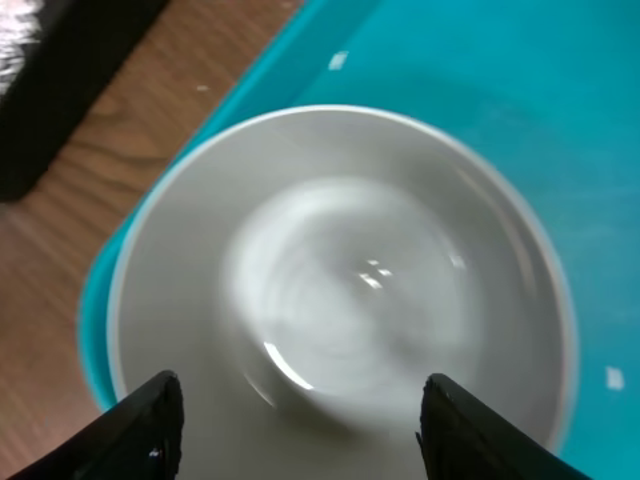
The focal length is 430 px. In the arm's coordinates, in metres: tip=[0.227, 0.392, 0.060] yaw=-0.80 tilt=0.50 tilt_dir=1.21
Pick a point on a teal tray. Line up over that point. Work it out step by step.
Teal tray: at (575, 86)
Where the gripper would land: (339, 341)
Gap right in the image ~ 0.077 m
Gap up in the image ~ 0.086 m
Image right, in the arm's axes = (cos(yaw), sin(yaw)) = (cos(-0.80), sin(-0.80)) = (0.697, -0.717)
Image up, in the arm's axes = (-sin(yaw), cos(yaw)) = (0.717, 0.697)
Move = gap right * image right + gap up * image up = 0.077 * (0.697, -0.717) + 0.086 * (0.717, 0.697) = (0.115, 0.005) m
New position = tip + move = (0.227, 0.392) + (0.115, 0.005) = (0.342, 0.397) m
Length of the move = sqrt(0.115**2 + 0.005**2) = 0.115 m
Lined up before the move (within 0.02 m)? 0.115 >= 0.02, so no
